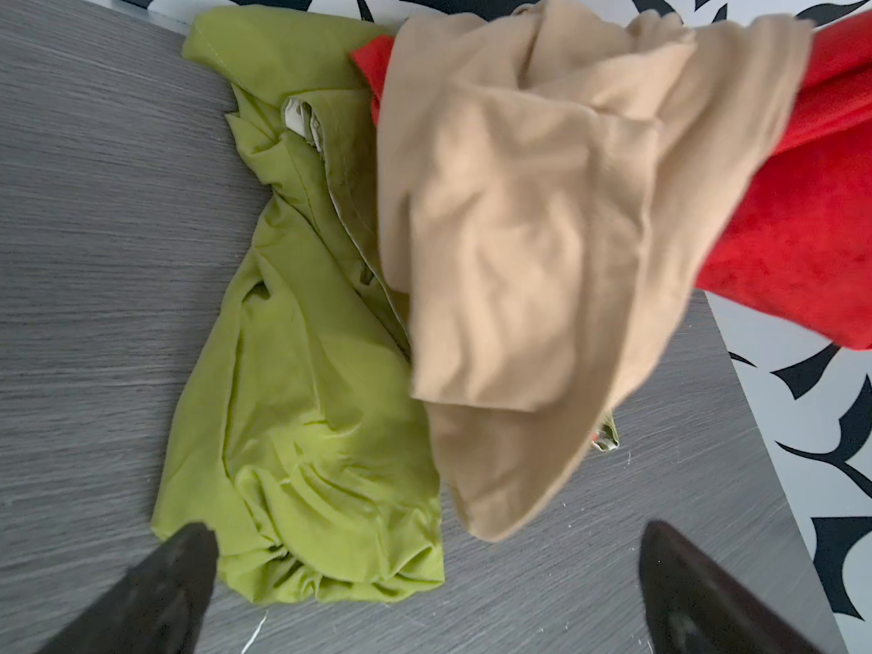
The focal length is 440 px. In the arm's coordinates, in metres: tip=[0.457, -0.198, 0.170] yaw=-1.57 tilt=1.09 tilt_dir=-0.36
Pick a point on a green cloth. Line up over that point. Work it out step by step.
Green cloth: pixel (298, 457)
Where the gripper would land: (240, 562)
Offset right in the picture ~ 0.010 m
Offset up in the picture ~ 0.038 m
Picture right, in the arm's axes = (cos(yaw), sin(yaw)) = (cos(-1.57), sin(-1.57)) = (0.001, -1.000)
Picture up, in the arm's axes = (-sin(yaw), cos(yaw)) = (1.000, 0.001)
Move = offset right * picture right + offset up * picture up = 0.010 * (0.001, -1.000) + 0.038 * (1.000, 0.001) = (0.038, -0.010) m
New position = tip + move = (0.457, -0.198) + (0.038, -0.010) = (0.495, -0.208) m
Distance to move = sqrt(0.038**2 + (-0.010)**2) = 0.039 m
Lined up before the move (within 0.02 m)? 0.039 >= 0.02, so no
